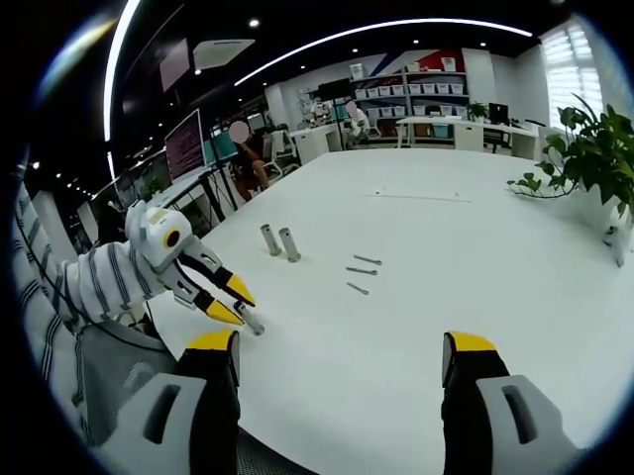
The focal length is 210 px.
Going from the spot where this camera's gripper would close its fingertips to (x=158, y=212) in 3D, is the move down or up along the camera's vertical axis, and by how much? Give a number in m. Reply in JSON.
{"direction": "up", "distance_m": 0.097}

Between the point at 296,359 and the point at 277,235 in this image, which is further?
the point at 277,235

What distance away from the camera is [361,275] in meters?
0.33

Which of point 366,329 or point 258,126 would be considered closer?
point 366,329

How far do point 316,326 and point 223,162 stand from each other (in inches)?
75.50

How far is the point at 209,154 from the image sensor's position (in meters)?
1.63

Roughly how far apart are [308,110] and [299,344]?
6143 millimetres

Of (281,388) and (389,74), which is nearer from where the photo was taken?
(281,388)

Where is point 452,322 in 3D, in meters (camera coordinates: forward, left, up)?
(0.218, -0.152, -0.101)

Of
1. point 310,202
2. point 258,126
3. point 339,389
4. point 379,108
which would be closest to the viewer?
point 339,389

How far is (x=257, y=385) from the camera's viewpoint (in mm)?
201

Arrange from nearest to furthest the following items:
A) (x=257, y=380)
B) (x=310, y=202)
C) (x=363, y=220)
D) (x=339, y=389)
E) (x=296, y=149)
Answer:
(x=339, y=389) < (x=257, y=380) < (x=363, y=220) < (x=310, y=202) < (x=296, y=149)

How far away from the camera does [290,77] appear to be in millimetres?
4695

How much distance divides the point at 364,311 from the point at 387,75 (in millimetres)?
5537

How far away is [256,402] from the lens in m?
0.18

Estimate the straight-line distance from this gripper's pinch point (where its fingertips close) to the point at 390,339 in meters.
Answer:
0.13

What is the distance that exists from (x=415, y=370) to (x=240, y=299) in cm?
23.1

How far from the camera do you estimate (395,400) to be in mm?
162

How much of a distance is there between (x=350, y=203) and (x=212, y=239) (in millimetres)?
415

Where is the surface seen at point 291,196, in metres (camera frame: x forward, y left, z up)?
(0.681, 0.131, 0.152)

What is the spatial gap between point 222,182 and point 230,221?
5.113 feet

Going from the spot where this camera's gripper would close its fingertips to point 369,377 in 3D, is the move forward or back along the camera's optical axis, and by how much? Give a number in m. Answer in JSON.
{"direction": "forward", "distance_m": 0.066}

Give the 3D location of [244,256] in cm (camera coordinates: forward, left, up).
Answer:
(44.3, 19.5, -3.4)

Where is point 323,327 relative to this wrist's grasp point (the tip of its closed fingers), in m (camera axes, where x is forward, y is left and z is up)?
(0.136, 0.014, -0.051)

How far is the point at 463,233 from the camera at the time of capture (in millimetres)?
348

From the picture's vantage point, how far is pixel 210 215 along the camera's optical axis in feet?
6.68

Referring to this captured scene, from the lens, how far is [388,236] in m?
0.39
